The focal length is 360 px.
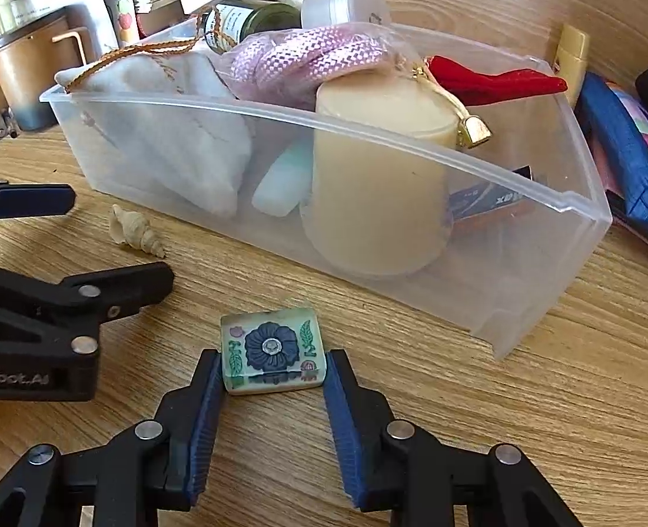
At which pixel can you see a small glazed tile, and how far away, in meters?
(272, 351), 0.121 meters

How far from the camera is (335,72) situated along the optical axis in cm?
12.3

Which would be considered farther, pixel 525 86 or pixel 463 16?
pixel 463 16

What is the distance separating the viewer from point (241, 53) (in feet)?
0.437

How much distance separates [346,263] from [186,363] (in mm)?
74

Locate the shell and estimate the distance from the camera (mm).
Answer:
[135,232], 157 mm

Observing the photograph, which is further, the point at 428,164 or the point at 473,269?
the point at 473,269

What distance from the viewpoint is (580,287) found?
160 mm

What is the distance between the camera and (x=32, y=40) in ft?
0.648

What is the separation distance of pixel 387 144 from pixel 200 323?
3.92 inches

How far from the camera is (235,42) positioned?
15.6 cm

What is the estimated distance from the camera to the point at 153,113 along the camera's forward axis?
4.82 inches

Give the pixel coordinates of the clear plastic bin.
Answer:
(335,129)

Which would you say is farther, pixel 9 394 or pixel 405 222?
pixel 405 222

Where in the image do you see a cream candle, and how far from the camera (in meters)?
(371, 176), 0.106 meters

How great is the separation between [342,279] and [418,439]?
90 millimetres

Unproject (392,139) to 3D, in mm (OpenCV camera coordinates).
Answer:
(19, -33, 92)

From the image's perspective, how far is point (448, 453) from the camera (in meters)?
0.075

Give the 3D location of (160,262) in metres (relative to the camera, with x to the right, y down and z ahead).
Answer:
(-0.067, 0.000, 0.140)

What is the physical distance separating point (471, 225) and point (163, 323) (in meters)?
0.122

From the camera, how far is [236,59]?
0.134 metres
